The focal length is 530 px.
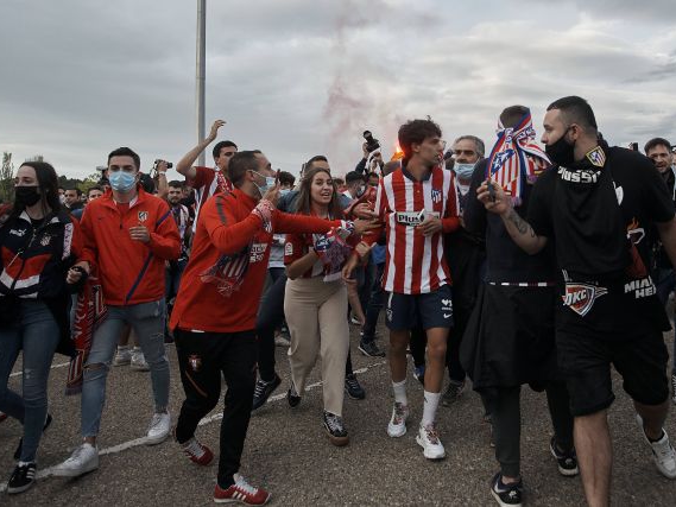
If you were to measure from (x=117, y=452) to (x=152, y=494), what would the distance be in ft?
2.43

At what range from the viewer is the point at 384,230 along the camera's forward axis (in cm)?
410

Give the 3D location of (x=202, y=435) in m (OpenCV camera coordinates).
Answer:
(-1.02, 1.37, 4.02)

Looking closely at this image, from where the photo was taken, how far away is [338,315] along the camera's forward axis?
415 cm

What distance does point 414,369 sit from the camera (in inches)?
214

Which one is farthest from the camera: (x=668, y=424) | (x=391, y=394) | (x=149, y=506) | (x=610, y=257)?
(x=391, y=394)

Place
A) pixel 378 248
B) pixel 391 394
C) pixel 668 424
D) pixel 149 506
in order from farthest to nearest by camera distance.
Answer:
1. pixel 378 248
2. pixel 391 394
3. pixel 668 424
4. pixel 149 506

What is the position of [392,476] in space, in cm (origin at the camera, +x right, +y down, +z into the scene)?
(34, 139, 329)

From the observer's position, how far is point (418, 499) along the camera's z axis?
3015mm

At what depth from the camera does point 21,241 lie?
11.5ft

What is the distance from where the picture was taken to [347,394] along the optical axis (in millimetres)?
4874

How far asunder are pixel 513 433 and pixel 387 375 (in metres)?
2.50

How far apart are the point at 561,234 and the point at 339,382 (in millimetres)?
2039

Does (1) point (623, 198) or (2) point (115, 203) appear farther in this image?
(2) point (115, 203)

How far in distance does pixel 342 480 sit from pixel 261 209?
1.74 m

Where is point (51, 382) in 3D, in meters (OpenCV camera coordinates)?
(-2.91, 1.32, 5.45)

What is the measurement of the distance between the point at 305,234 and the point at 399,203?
0.75 meters

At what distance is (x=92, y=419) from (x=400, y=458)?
210cm

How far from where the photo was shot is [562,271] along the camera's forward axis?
9.24 ft

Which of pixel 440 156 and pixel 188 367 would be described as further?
pixel 440 156

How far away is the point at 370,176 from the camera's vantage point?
7910 millimetres

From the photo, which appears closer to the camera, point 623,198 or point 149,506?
point 623,198

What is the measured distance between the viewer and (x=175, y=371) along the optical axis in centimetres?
580
